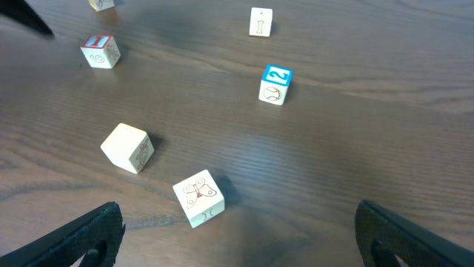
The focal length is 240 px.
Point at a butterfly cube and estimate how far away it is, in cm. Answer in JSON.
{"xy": [127, 147], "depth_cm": 20.2}
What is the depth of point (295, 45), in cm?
34.7
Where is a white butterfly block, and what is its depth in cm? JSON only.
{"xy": [198, 193], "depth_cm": 18.4}
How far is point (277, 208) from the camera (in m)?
0.207
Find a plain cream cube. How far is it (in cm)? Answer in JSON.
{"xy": [261, 14], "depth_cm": 33.9}
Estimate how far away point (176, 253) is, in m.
0.184
